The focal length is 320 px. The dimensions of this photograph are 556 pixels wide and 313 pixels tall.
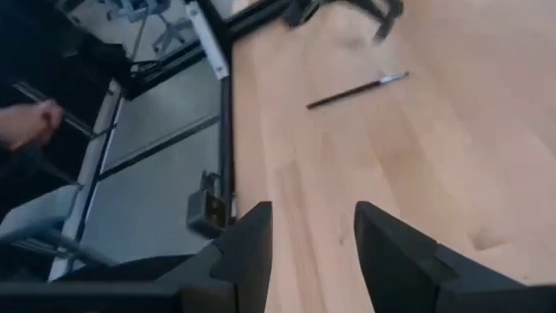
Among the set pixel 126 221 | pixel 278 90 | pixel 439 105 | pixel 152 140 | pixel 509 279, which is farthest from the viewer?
pixel 152 140

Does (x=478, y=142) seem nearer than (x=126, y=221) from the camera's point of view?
Yes

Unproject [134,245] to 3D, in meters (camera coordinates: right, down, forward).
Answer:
(-0.839, 0.524, 1.894)

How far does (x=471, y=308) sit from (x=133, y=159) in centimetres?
269.7

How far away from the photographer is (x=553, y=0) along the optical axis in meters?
0.357

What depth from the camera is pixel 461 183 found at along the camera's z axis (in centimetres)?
29.7

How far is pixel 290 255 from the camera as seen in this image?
34.5 centimetres

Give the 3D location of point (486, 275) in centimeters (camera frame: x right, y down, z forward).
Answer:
(3.9, 2.3, 5.9)

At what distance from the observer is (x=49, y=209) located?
77.0 cm

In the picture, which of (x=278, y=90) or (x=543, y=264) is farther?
(x=278, y=90)

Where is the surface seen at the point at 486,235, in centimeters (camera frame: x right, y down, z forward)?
(17.6, 6.7, 26.3)

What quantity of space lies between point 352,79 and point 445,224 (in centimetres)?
23.8

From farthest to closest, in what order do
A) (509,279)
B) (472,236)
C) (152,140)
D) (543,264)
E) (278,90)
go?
(152,140), (278,90), (472,236), (543,264), (509,279)

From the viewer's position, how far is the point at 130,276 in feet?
2.357

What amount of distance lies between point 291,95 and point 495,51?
0.266 m

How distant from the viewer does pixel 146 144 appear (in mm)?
2502

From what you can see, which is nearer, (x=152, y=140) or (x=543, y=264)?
(x=543, y=264)

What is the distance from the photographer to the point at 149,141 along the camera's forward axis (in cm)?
250.6

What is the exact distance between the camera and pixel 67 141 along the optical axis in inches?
112.81

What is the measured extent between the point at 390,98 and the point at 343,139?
0.254ft

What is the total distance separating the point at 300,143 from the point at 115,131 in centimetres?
289.0

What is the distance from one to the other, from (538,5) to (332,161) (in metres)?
0.296

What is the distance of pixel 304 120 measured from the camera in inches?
17.77
